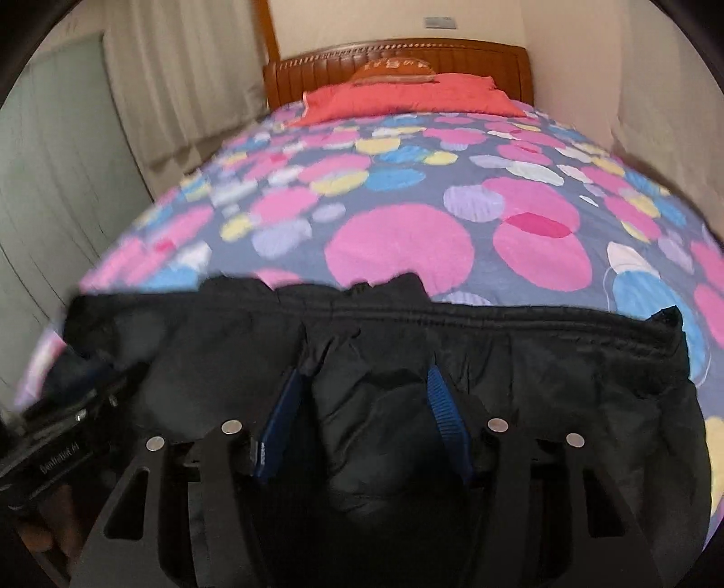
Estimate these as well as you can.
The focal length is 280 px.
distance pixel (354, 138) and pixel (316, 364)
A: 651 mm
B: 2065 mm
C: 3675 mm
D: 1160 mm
A
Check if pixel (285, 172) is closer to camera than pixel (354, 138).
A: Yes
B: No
A
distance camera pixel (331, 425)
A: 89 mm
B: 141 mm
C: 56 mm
B
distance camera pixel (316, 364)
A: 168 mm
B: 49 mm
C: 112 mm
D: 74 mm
A
